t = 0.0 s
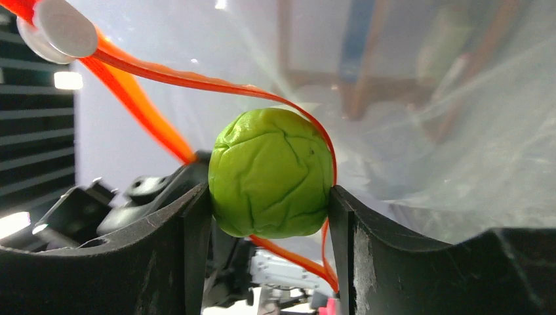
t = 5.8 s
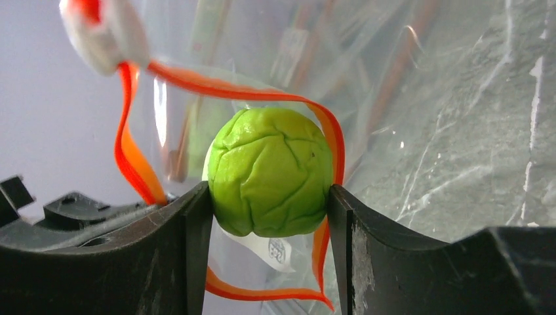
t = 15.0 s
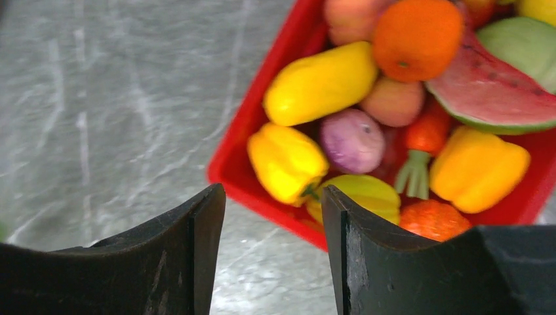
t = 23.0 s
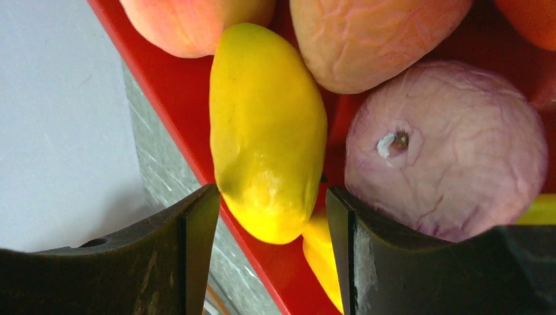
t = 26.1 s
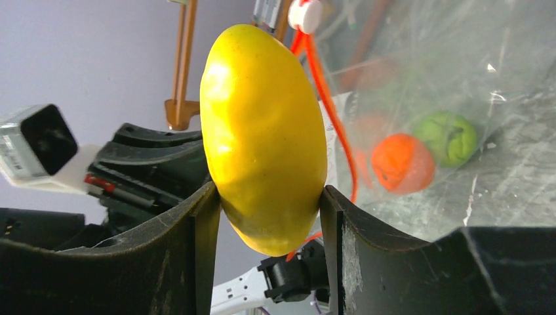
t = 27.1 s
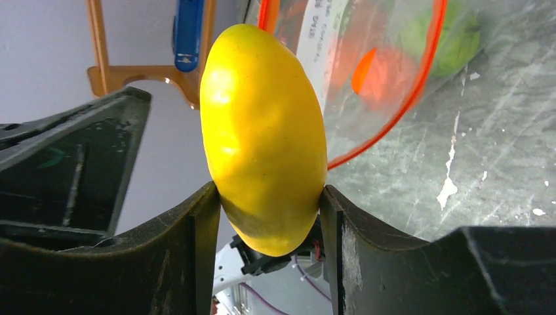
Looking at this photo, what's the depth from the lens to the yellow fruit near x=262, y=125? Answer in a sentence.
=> I'd say 3.9in.
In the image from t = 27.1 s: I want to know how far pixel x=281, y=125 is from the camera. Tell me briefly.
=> 4.0in or so.
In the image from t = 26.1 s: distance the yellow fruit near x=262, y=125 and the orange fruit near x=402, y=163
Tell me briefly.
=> Estimated: 10.1in.
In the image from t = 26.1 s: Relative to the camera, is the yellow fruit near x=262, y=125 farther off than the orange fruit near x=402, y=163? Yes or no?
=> No
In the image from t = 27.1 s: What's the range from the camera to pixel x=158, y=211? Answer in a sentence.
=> It's 26.4in away.
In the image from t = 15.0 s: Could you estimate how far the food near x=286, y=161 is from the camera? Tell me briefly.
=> Close to 11.3in.
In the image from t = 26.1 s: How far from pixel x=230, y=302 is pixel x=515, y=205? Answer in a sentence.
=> They're about 17.2in apart.
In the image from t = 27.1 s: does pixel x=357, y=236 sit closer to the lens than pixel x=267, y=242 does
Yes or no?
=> Yes
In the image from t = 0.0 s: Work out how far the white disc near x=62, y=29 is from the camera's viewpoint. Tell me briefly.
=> Somewhere near 4.3in.
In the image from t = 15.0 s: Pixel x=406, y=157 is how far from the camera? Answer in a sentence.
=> The depth is 12.6in.
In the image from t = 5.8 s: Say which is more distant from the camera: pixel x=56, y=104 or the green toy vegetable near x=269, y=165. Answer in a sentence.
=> It's pixel x=56, y=104.
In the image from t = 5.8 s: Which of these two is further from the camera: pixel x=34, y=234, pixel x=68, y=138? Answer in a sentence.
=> Pixel x=68, y=138 is further.
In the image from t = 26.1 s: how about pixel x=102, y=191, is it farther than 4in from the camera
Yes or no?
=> Yes
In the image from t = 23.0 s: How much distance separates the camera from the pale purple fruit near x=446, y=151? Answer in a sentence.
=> It's about 3.6in away.
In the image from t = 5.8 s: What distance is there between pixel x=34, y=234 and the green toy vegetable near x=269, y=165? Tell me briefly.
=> 5.5in
